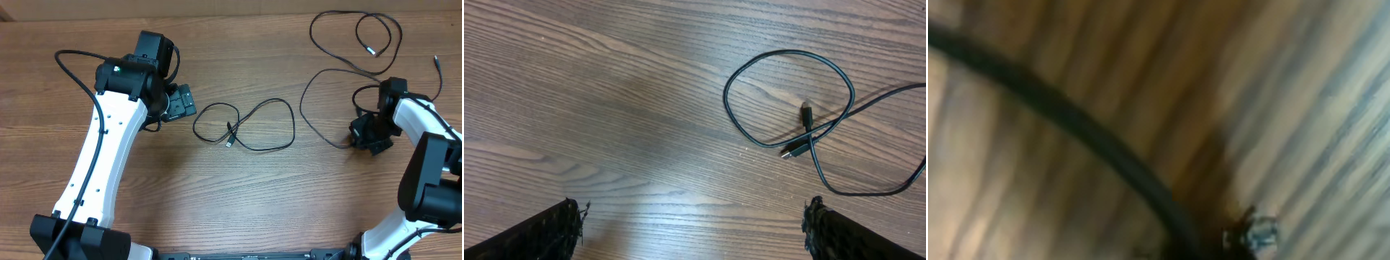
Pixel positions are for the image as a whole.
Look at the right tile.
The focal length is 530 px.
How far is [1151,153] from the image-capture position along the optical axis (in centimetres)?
8.6

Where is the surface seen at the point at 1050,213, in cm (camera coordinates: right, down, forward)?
(-1.9, 1.4, 9.7)

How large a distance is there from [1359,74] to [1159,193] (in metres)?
0.04

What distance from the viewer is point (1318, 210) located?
0.09 metres

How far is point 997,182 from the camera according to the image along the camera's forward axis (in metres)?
0.09

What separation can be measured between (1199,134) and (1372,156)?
2.7 centimetres

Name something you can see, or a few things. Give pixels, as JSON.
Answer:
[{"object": "thin black looped cable", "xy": [981, 56]}]

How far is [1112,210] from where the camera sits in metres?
0.09

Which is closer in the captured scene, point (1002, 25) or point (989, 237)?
point (1002, 25)

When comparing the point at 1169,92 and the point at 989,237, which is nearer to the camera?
the point at 1169,92

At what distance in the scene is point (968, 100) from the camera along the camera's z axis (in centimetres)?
8.5

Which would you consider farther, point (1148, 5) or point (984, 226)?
point (984, 226)

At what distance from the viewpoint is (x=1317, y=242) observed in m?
0.09

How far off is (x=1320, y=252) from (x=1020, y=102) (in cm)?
5.7

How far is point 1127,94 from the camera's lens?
3.17 inches

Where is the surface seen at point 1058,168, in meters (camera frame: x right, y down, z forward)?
(-0.016, 0.006, 0.091)

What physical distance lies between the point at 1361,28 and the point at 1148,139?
3.6cm

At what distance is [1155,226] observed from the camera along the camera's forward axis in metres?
0.10
